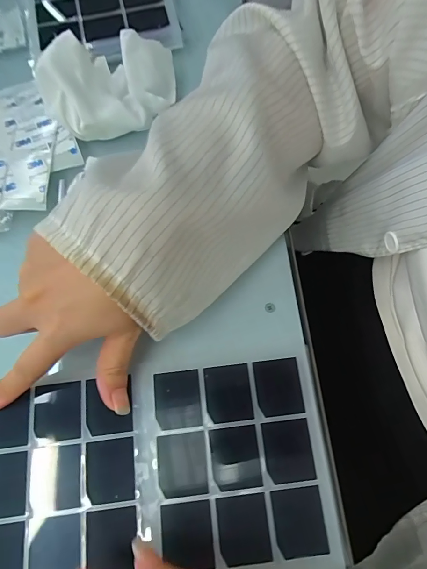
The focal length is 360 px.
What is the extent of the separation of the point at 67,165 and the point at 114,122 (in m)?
0.055

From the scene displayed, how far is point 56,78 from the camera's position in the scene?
31.7cm

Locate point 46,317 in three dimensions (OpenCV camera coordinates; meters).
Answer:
(-0.098, 0.022, 0.220)

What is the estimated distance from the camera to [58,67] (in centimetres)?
31.6

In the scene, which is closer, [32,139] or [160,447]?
[160,447]

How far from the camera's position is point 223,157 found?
235mm

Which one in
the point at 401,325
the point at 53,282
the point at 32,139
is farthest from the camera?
the point at 32,139

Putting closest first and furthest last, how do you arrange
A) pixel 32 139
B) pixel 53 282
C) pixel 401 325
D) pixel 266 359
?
pixel 53 282 → pixel 266 359 → pixel 401 325 → pixel 32 139

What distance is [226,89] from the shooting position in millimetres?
250

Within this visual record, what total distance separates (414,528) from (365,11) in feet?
1.332

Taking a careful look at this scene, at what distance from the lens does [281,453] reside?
0.224 meters

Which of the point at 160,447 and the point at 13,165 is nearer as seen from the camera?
the point at 160,447

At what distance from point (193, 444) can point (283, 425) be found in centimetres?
6.3

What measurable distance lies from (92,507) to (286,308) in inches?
7.61

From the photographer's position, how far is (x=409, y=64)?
240 millimetres

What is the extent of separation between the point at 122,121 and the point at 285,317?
8.50 inches

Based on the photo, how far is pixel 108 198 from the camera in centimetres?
21.1

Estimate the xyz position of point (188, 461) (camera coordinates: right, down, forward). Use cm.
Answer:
(-1.6, 12.0, 22.7)

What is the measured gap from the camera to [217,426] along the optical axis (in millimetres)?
234

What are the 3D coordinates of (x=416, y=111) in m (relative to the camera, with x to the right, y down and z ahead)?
(0.141, -0.116, 0.256)

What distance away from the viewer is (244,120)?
242mm

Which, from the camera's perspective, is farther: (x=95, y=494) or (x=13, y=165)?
(x=13, y=165)

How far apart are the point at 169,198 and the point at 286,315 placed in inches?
4.93
